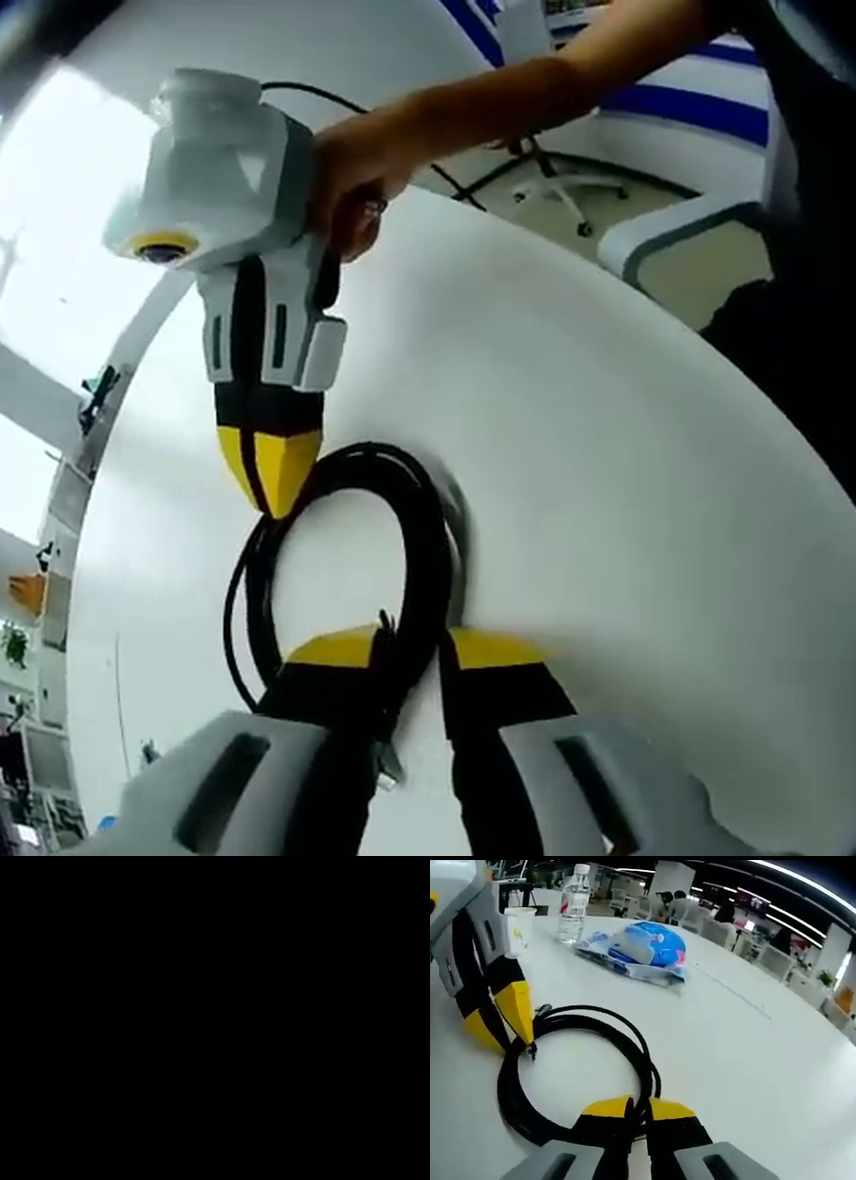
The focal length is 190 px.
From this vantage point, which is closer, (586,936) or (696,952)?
(586,936)

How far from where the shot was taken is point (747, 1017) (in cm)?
32.1

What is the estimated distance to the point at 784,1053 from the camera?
26.2 cm

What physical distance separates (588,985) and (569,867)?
5579mm

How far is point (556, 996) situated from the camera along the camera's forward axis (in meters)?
0.221

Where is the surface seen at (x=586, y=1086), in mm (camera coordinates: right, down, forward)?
(-44, 53, 143)

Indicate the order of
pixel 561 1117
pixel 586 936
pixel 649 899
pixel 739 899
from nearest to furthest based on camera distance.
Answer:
pixel 561 1117
pixel 586 936
pixel 739 899
pixel 649 899

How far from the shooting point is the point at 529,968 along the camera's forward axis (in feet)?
0.831

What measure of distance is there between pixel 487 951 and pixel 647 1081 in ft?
0.536

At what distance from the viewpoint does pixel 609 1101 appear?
0.102 m

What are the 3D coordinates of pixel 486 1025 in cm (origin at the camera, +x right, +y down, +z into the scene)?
(-12.7, 0.6, 11.9)

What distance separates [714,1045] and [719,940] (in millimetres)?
2408

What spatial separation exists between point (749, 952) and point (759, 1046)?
10.649 feet

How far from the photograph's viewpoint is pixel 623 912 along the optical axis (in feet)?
13.062

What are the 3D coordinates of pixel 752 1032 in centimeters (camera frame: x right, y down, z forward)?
(18.1, 2.2, 28.5)

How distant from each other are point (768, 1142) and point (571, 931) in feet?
1.521

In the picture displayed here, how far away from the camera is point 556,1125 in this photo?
107mm

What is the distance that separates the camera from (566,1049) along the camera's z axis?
165 millimetres

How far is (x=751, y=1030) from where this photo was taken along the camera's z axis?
0.949 feet

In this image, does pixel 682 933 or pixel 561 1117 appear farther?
pixel 682 933

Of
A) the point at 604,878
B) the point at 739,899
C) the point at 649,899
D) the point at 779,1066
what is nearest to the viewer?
the point at 779,1066

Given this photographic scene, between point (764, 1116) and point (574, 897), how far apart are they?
45.9cm

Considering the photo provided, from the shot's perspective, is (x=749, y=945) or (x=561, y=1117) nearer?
(x=561, y=1117)
